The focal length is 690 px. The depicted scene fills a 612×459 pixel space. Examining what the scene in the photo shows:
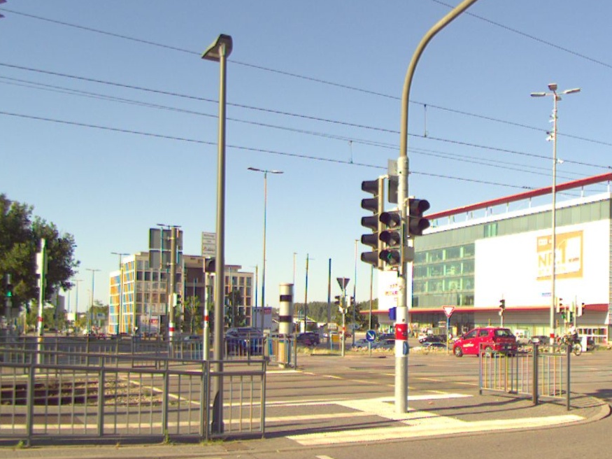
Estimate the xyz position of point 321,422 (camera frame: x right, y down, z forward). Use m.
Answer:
(0.21, 2.45, 8.90)

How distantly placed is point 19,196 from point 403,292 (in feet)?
161

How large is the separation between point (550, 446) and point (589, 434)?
1.11 metres

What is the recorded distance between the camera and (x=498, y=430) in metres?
8.61

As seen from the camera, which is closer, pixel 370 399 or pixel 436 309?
pixel 370 399

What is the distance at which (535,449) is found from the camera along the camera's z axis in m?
7.46

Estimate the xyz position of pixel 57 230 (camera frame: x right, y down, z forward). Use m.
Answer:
(-18.72, 0.16, 53.09)

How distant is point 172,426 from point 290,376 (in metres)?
7.85

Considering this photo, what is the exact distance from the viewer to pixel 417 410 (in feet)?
32.8

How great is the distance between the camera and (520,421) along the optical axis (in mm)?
9218

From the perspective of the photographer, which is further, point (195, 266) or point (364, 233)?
point (195, 266)

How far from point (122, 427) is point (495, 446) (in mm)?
4434

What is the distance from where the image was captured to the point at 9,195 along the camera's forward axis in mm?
53002

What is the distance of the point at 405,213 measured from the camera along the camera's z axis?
10.4 metres

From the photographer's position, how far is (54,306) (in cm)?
3334

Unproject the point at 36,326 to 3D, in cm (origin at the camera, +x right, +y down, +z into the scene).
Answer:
(-717, 250, 1844)

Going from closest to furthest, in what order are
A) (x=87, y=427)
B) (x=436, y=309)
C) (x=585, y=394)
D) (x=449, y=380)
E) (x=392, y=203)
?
(x=87, y=427) → (x=392, y=203) → (x=585, y=394) → (x=449, y=380) → (x=436, y=309)

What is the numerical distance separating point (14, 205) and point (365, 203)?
4798 cm

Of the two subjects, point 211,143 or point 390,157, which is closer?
point 211,143

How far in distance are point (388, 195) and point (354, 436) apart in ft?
13.3

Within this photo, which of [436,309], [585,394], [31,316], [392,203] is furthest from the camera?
[436,309]

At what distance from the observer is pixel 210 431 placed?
7807 millimetres

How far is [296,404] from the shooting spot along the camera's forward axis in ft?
34.4
